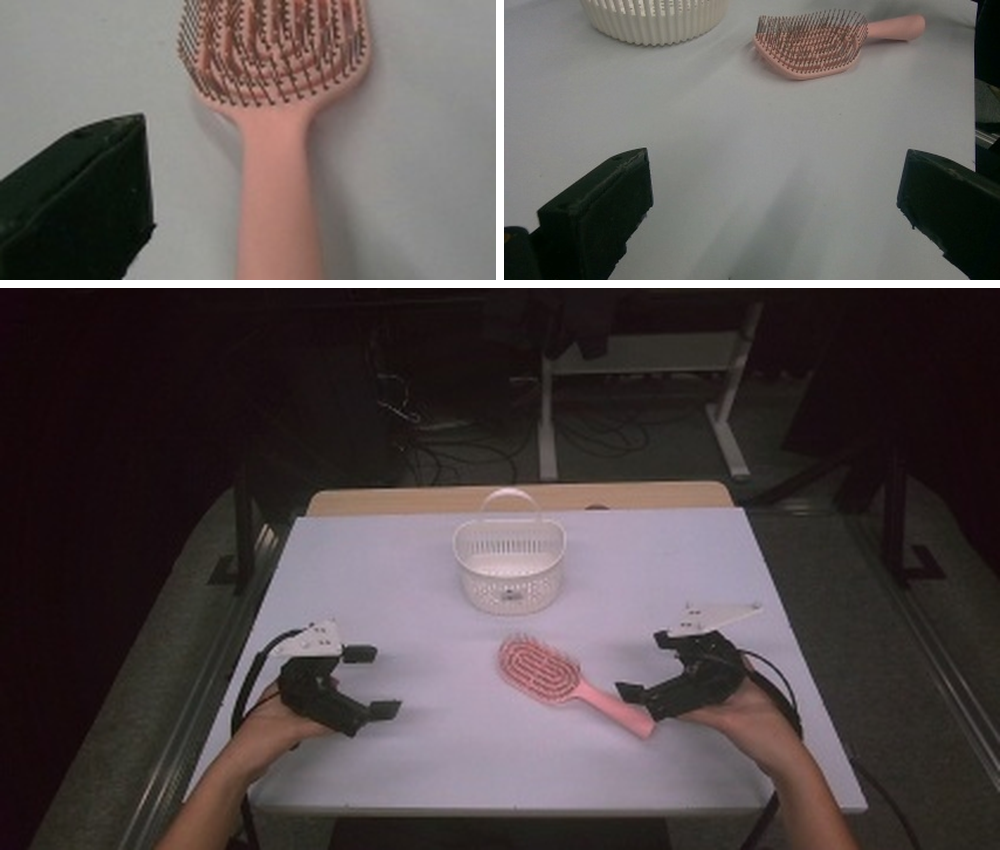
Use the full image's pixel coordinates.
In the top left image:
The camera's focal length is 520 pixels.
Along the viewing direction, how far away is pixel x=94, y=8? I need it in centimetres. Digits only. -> 25.4
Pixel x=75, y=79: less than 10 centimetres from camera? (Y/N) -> N
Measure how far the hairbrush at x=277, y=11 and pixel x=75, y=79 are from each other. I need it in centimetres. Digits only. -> 9.0
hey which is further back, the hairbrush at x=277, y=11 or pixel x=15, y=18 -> pixel x=15, y=18
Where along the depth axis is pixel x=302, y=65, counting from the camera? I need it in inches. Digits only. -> 7.3
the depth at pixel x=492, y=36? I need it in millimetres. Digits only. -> 192
